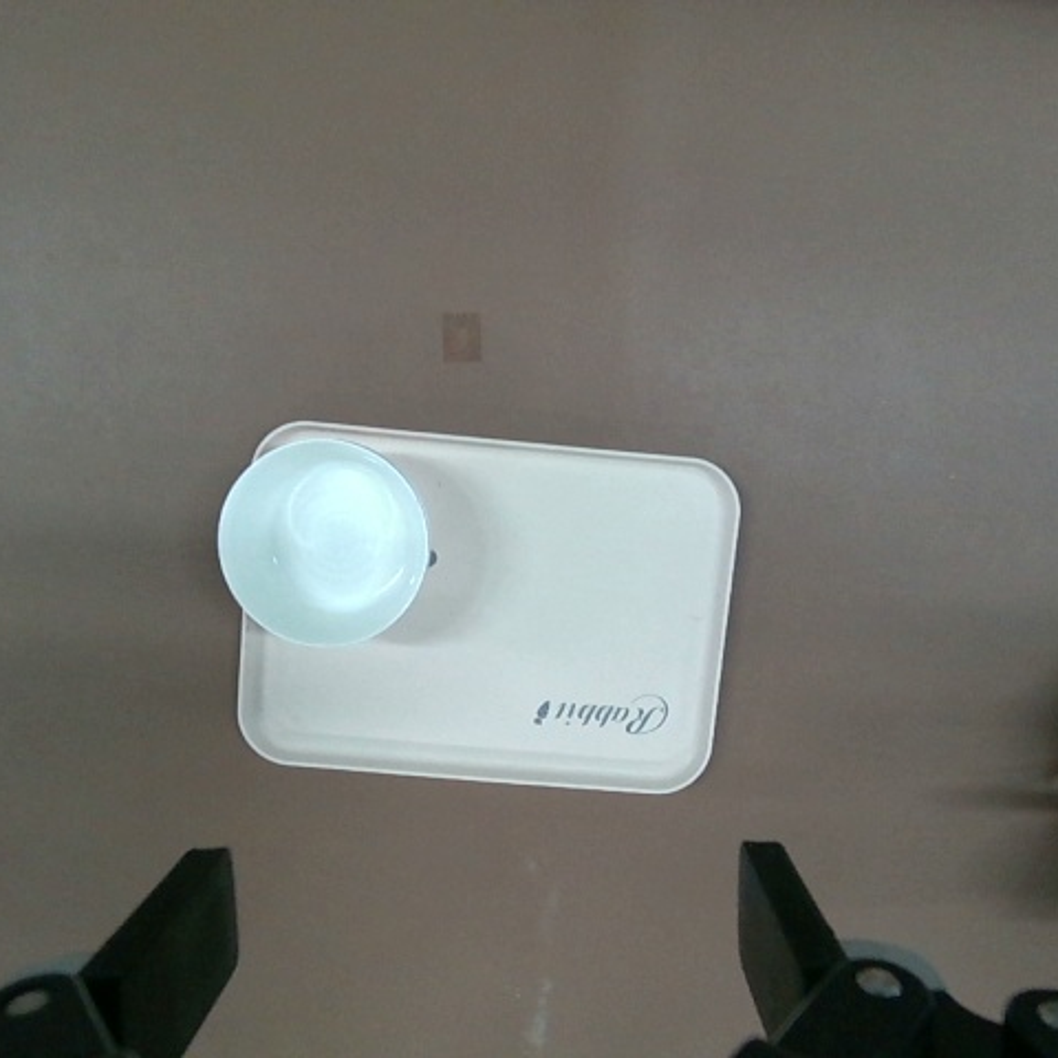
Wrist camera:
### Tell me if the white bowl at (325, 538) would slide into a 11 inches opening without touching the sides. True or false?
true

